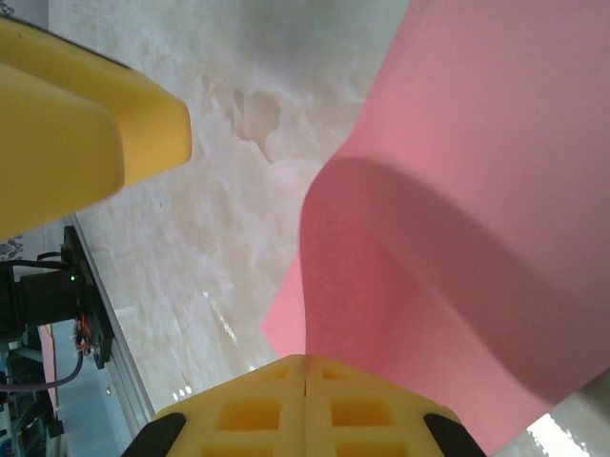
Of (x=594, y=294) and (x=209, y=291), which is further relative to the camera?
(x=209, y=291)

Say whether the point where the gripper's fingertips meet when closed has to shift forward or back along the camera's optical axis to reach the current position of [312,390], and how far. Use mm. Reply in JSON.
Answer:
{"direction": "back", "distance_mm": 22}

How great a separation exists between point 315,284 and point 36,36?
0.375 ft

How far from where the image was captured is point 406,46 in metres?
0.11

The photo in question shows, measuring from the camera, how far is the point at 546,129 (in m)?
0.09

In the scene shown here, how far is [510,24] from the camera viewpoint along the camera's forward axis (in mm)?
92

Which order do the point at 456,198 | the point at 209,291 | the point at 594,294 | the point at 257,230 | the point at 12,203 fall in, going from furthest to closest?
the point at 209,291
the point at 257,230
the point at 456,198
the point at 594,294
the point at 12,203

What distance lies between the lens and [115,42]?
0.30m

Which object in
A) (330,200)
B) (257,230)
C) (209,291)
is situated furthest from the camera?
(209,291)

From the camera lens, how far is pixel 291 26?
0.489 feet

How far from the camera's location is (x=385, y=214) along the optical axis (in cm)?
12.4

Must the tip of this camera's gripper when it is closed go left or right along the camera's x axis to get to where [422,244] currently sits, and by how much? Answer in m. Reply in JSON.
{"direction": "right", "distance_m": 0.035}

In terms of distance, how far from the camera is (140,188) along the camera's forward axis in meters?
0.29

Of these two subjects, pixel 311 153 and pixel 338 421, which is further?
pixel 311 153

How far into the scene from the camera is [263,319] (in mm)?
181

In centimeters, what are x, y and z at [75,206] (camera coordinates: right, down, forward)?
(-4.3, -0.5, 6.9)

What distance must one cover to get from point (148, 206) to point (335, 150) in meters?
0.19

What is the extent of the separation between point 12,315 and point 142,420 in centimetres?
18.2

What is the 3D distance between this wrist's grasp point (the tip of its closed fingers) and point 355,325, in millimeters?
47

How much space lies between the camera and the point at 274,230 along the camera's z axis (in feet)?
0.55

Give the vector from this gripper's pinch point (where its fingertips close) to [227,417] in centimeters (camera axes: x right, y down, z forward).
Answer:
(-1.5, -0.1, -2.5)

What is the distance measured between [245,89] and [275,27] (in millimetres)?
31

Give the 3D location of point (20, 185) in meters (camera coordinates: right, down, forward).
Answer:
(-0.048, -0.008, 0.062)

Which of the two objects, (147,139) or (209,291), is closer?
(147,139)

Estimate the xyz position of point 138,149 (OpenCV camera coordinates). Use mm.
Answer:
(-38, -19, 85)

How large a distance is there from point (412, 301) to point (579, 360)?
0.147ft
